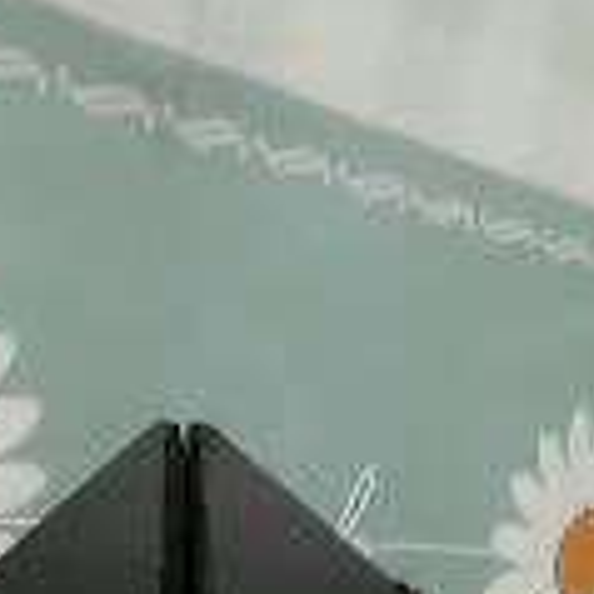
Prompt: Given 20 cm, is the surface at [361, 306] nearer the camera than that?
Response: no

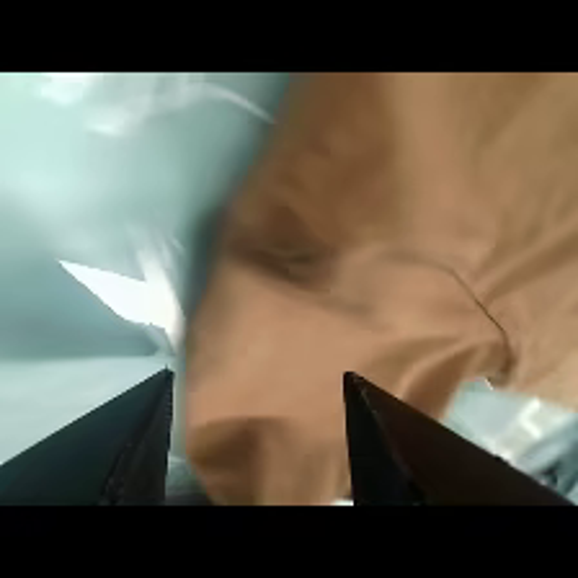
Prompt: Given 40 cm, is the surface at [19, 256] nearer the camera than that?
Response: yes

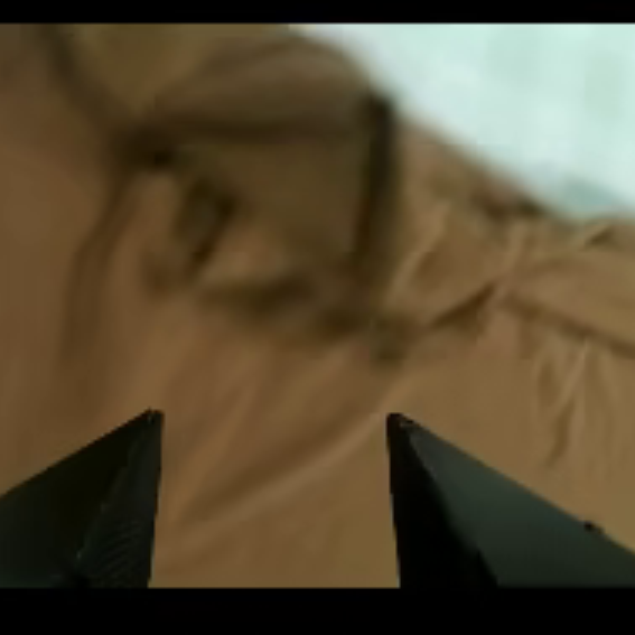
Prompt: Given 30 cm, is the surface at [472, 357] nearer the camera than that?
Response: no

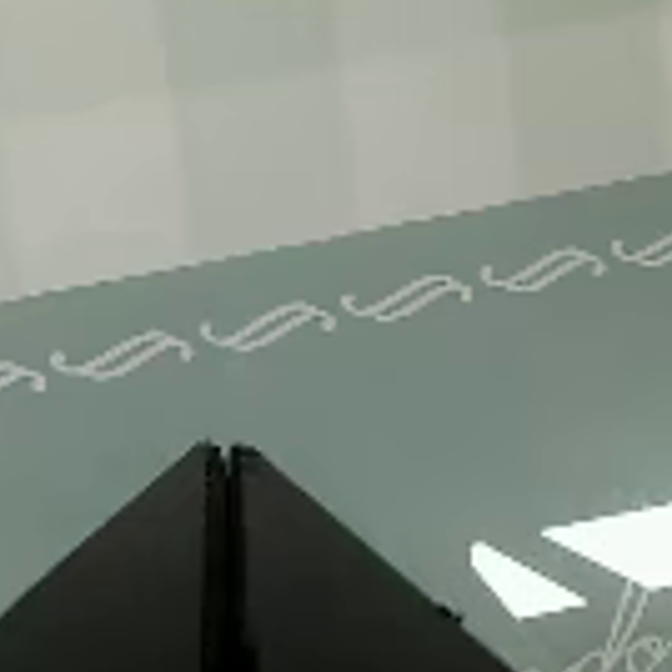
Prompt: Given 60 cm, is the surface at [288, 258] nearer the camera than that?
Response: yes

